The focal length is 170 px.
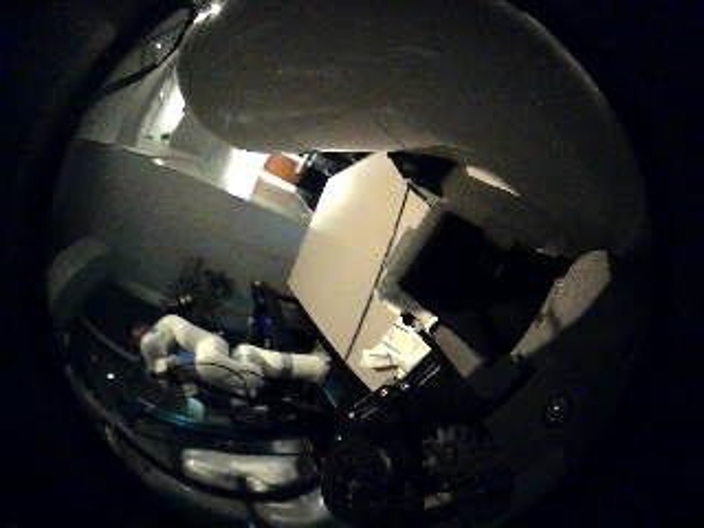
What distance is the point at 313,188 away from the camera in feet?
8.397

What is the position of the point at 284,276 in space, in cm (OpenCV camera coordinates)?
(-90.7, 22.0, 223.3)

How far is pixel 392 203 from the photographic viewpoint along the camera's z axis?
20.16 inches

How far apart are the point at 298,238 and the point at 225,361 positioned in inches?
74.55

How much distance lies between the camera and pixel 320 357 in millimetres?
586

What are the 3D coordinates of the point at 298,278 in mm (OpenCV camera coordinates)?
(-321, 111, 1004)

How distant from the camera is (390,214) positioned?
0.503 metres

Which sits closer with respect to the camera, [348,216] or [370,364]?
[370,364]

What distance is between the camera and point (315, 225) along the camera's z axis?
3.593 feet

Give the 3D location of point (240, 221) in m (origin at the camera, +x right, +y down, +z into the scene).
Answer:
(-1.290, -0.465, 1.729)

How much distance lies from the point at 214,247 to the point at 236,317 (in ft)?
3.747

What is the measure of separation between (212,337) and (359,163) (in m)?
1.039

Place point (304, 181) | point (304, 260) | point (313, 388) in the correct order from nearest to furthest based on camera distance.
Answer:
point (313, 388) < point (304, 260) < point (304, 181)

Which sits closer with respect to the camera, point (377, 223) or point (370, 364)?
point (370, 364)

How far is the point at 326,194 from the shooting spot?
116.0cm

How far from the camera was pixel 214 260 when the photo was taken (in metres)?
1.756

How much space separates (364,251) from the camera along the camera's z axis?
550 mm

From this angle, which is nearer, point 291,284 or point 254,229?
point 291,284

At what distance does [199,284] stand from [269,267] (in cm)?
106.6

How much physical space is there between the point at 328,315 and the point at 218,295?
225.2 centimetres

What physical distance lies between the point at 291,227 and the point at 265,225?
32.8 cm

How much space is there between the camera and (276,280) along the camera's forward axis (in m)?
2.204

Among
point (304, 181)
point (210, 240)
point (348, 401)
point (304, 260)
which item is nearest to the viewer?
point (348, 401)
